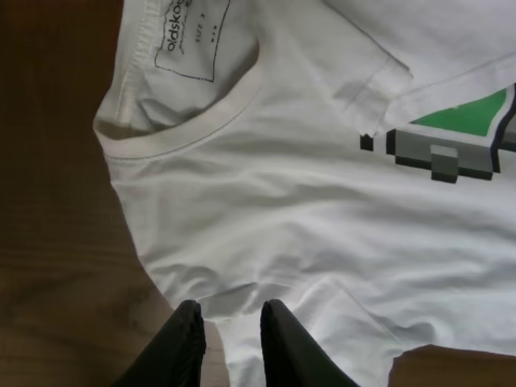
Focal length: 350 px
Q: Checking: how far is the collar at column 182, row 135 from my camera right now?
A: Along the camera's viewing axis, the collar at column 182, row 135 is 8.6 in out.
Q: Could you tell me how far to the left or right the collar at column 182, row 135 is from the fingers?
A: Measured left/right from the fingertips, the collar at column 182, row 135 sits 1.2 in to the left.
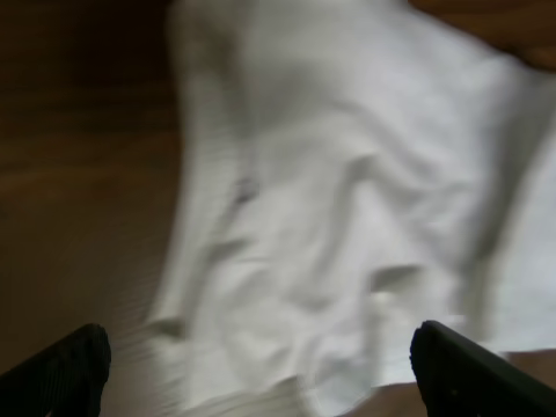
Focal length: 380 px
Q: Checking: how far is the blurred shirt at column 353, row 198 from my camera right now?
A: Along the camera's viewing axis, the blurred shirt at column 353, row 198 is 8.7 in out.
Q: Could you tell me how far to the left or right the blurred shirt at column 353, row 198 is from the fingers?
A: Measured left/right from the fingertips, the blurred shirt at column 353, row 198 sits 2.1 in to the right.
